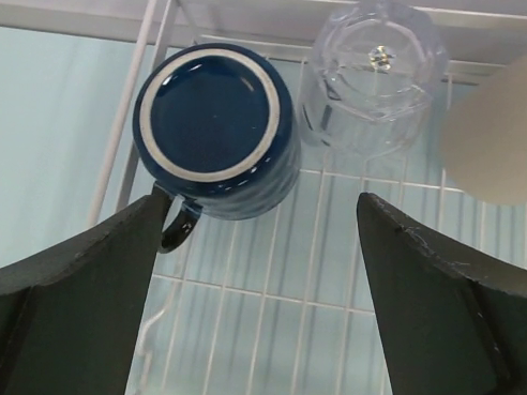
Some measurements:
How far does the TCP still need to travel forward to reach the level of the ribbed beige mug at (522, 138) in inches? Digits only.
Answer: 1.9
Give me the side offset to the navy mug at (214, 127), measured from the fingertips. Report lengths in inches. Digits only. Count right as positive.
Answer: -0.9
Is the ribbed beige mug at (522, 138) located at the right of the gripper, in this picture?
Answer: yes
find the forward offset of the navy mug at (214, 127) from the fingertips along the tool axis
Report lengths in inches. Digits only.
Answer: 2.4
